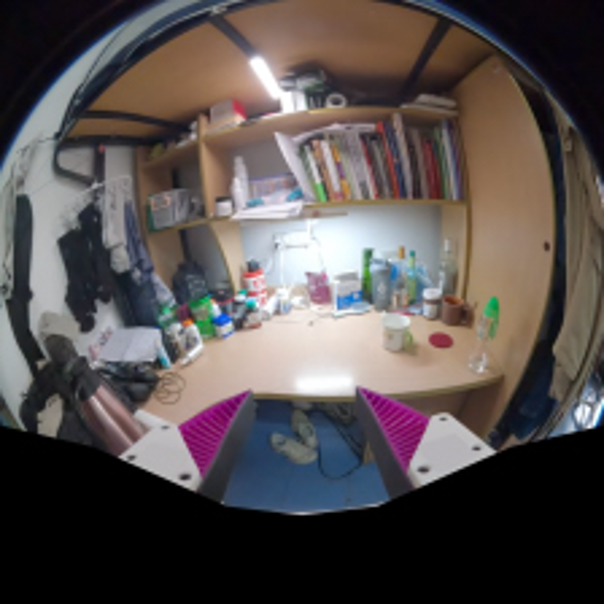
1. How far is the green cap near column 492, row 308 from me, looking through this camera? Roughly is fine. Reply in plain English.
It's about 46cm away.
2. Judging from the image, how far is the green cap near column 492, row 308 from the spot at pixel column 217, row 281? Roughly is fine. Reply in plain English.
Close to 132cm.
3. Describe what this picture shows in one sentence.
A fisheye view from a gripper with magenta ribbed fingers shows a light wooden desk holding a mug and many bottles and jars, with a shelf of books above it and clothes hanging on both sides.
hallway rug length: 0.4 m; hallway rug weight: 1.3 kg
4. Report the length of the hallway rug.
0.4 m
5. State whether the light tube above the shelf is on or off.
It is on.
